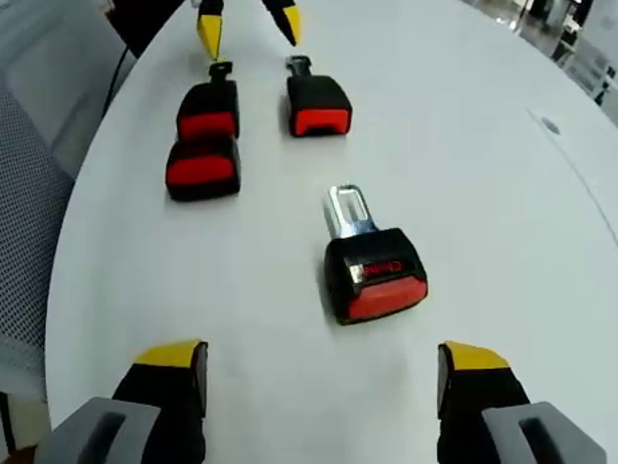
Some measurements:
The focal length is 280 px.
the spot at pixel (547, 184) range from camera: 23.7 centimetres.
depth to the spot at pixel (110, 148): 21.4 centimetres.
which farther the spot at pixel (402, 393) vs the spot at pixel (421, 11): The spot at pixel (421, 11).
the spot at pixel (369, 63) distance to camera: 31.9 centimetres.
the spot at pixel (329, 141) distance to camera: 23.1 centimetres.
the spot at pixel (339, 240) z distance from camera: 15.5 centimetres.
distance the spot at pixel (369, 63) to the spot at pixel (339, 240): 28.4 centimetres.
